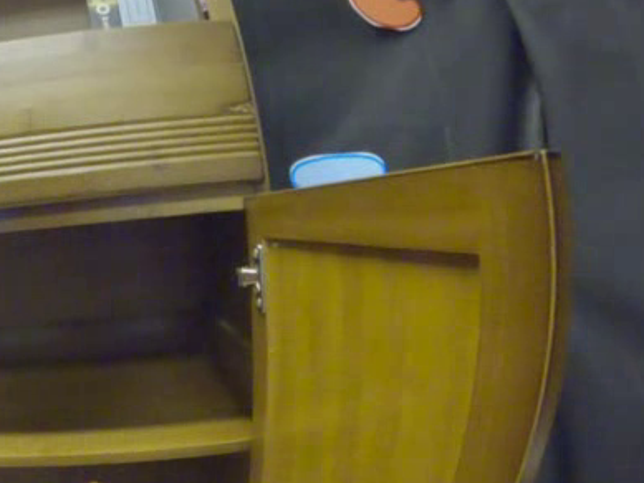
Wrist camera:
So how far away from us is the spot at x=254, y=459 in this picture?
Options: 0.245 m | 0.416 m
Answer:
0.416 m
Please report the distance between the lens and the spot at x=186, y=288.
Options: 0.458 m | 0.707 m
Answer:
0.707 m
Pick the nearer of the spot at x=313, y=440 and the spot at x=282, y=440.
Options: the spot at x=313, y=440 | the spot at x=282, y=440
Answer:
the spot at x=313, y=440
